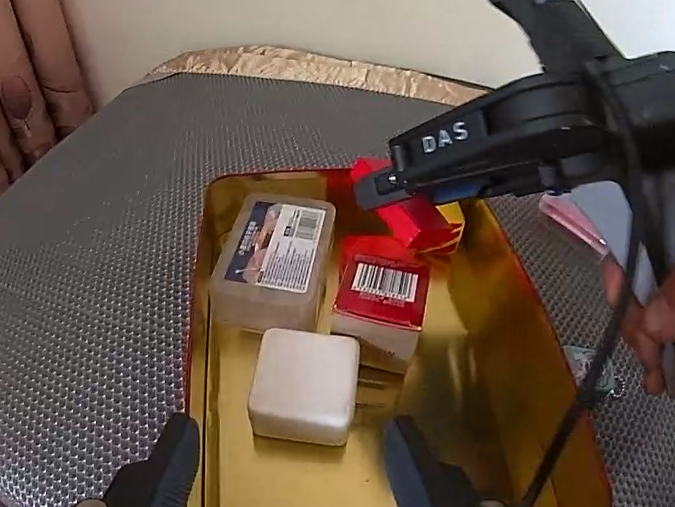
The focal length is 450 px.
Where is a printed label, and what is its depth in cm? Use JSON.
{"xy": [280, 242], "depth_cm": 27.2}
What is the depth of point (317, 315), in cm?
26.2
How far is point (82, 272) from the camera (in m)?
0.32
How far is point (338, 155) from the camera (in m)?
0.41
